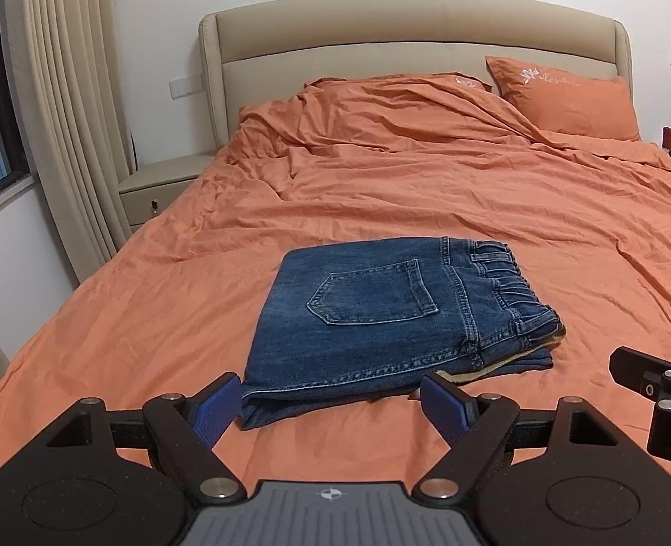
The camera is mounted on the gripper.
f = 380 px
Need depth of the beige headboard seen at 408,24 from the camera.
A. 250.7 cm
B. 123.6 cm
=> B.
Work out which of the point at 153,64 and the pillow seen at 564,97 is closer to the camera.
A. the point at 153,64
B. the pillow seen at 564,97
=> B.
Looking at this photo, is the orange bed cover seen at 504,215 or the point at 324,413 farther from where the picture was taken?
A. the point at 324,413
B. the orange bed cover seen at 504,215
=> B.
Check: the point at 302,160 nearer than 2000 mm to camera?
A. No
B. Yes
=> B.
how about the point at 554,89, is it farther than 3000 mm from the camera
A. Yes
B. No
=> B.
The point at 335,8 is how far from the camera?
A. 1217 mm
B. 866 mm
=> A.
